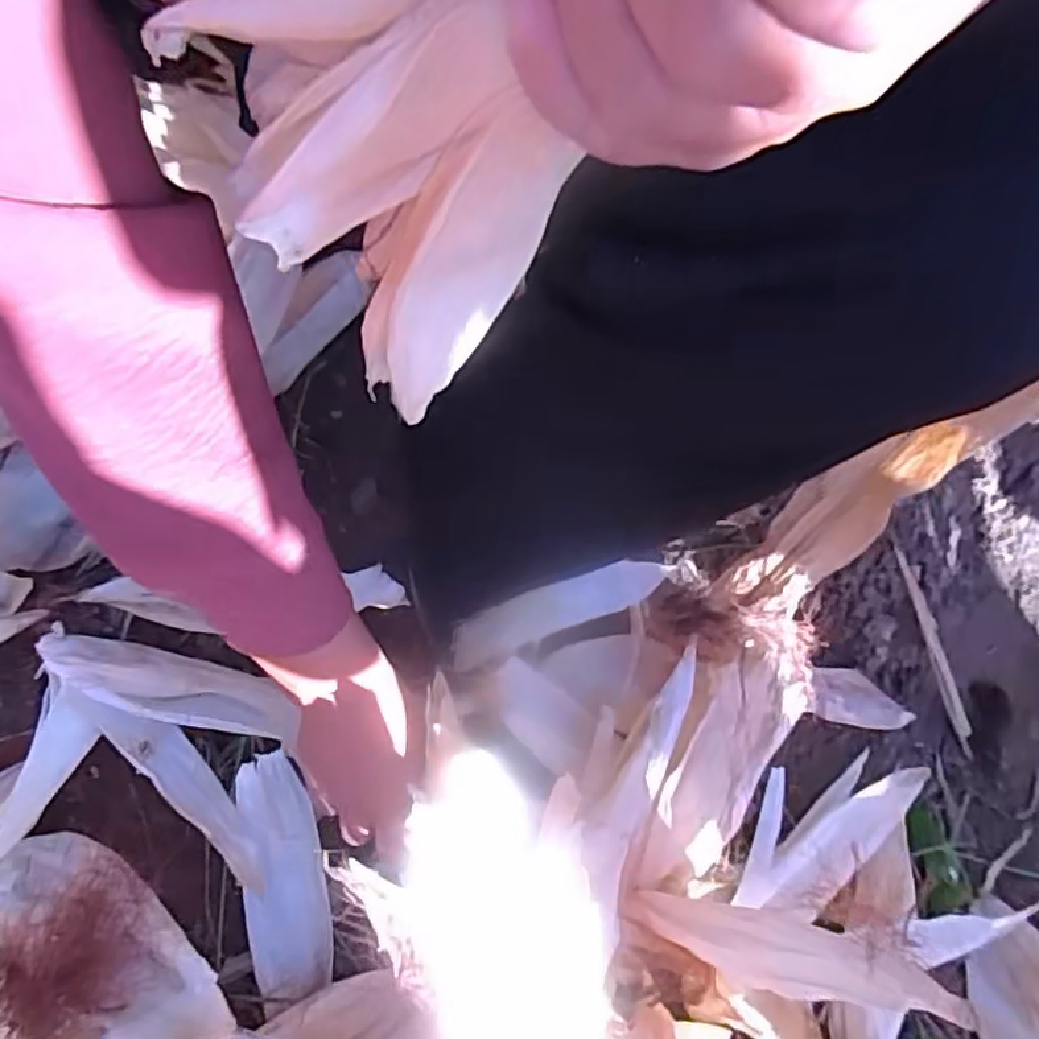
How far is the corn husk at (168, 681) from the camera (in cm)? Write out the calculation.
Edge pixels: (39, 654), (299, 721)
True size ≈ 17.8 cm
Size in pixels = √((299 − 39)² + (721 − 654)²) = 268 px
Focal length ≈ 780 px
Depth = focal length × true size / size in pixels = 780 × 17.8 / 268 = 51.8 cm
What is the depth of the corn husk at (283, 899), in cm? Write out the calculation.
Edge pixels: (264, 755), (300, 1002)
True size ≈ 16.7 cm
Size in pixels = √((300 − 264)² + (1002 − 755)²) = 250 px
Depth = focal length × true size / size in pixels = 780 × 16.7 / 250 = 52.1 cm
